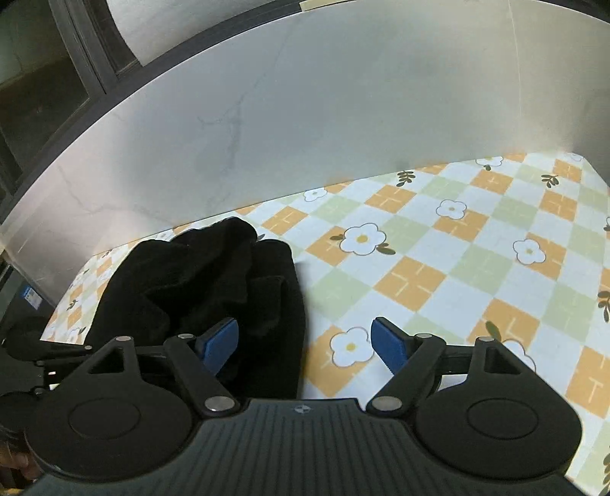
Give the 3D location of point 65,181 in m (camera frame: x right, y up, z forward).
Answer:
(-0.539, 0.164, 0.457)

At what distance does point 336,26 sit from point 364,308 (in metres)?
0.34

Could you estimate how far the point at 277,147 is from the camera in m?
0.41

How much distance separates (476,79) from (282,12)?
312mm

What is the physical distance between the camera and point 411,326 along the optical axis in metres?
0.23

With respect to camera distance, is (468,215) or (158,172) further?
(158,172)

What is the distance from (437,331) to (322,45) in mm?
350

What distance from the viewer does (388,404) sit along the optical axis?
0.184 feet

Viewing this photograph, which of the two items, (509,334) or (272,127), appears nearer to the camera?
(509,334)

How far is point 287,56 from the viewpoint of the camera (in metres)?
0.30

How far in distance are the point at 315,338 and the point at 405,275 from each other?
11.0 cm

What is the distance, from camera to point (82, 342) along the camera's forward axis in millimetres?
372

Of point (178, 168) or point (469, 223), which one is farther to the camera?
point (178, 168)

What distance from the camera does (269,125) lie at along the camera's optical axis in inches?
14.97

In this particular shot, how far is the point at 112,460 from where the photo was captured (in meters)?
0.03

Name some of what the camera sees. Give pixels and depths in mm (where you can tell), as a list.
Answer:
- pants [206, 282]
- tablecloth [476, 267]: 247 mm
- pale marbled wall panel [305, 114]: 364 mm

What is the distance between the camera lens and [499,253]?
0.25 m

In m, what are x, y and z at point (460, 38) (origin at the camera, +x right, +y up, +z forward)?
(0.206, 0.281, 0.243)
